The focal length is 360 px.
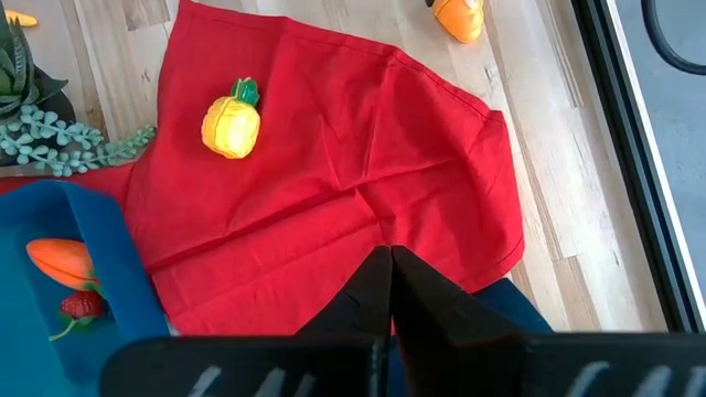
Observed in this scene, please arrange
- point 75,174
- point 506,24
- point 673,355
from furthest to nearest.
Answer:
point 506,24 → point 75,174 → point 673,355

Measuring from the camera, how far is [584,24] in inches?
14.48

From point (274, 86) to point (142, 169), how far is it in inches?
5.95

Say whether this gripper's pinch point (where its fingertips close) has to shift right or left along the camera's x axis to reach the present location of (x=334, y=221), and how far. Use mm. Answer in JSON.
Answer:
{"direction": "left", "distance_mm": 35}

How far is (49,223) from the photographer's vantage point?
344 millimetres

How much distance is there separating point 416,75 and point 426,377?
1.069 feet

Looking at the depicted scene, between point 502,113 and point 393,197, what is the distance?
0.139 metres

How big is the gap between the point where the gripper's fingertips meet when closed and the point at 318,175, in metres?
0.236

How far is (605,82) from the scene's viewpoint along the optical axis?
14.31 inches

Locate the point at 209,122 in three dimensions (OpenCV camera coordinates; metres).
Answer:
(-0.134, -0.068, 0.318)

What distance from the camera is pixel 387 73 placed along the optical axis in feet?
1.161

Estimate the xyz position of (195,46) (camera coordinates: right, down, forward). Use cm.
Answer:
(-16.5, -15.3, 35.8)

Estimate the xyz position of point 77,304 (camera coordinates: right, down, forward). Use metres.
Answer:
(-0.253, 0.095, 0.316)

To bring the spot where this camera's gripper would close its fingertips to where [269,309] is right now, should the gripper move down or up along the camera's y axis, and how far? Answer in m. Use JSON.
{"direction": "down", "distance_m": 0.090}

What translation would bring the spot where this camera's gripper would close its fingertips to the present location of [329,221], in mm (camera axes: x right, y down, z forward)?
(-40, 3, 241)

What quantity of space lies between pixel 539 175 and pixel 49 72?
0.508 metres

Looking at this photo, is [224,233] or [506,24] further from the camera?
[506,24]

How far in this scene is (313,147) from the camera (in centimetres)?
34.5

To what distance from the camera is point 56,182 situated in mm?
281

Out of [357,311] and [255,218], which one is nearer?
[357,311]

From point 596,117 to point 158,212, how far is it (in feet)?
1.495

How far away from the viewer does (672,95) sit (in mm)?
1253

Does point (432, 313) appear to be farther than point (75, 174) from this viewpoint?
No

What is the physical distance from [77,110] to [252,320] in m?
0.273

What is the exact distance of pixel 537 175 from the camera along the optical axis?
1.202 feet

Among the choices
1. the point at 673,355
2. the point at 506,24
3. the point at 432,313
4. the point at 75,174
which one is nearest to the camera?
the point at 673,355

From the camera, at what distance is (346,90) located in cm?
35.9
